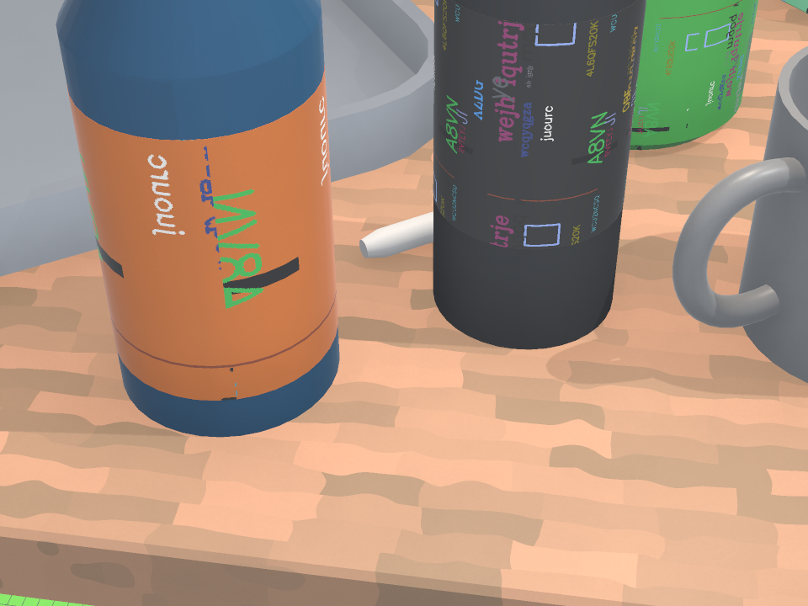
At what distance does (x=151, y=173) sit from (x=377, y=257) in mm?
135

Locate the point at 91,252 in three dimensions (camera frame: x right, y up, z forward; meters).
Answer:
(-0.109, 0.018, 0.481)

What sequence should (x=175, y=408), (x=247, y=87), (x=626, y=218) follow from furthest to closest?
(x=626, y=218) > (x=175, y=408) > (x=247, y=87)

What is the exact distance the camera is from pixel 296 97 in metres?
0.354

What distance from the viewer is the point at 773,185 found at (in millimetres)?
388

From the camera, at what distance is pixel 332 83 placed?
0.562 metres

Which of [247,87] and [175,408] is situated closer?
[247,87]

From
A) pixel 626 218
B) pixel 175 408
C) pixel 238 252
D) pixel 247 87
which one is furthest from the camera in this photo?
pixel 626 218

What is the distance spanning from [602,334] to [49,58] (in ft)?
0.906

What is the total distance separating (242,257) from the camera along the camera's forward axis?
370 mm

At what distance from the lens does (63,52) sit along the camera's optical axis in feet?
1.148

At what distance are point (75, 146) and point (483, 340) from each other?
188 millimetres

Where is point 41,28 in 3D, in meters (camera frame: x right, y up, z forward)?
(-0.158, 0.120, 0.601)

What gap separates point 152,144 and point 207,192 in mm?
19

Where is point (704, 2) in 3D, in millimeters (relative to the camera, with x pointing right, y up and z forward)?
(105, 105, 485)

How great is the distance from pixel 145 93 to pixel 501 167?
0.363ft

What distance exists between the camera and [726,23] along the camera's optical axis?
497 millimetres

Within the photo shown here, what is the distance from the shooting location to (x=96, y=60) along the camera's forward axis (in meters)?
0.338

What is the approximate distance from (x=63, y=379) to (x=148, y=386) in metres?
0.039

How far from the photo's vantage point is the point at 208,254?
367mm

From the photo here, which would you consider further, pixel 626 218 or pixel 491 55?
pixel 626 218

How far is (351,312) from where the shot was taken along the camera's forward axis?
1.492ft

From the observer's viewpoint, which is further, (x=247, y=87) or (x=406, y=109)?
(x=406, y=109)
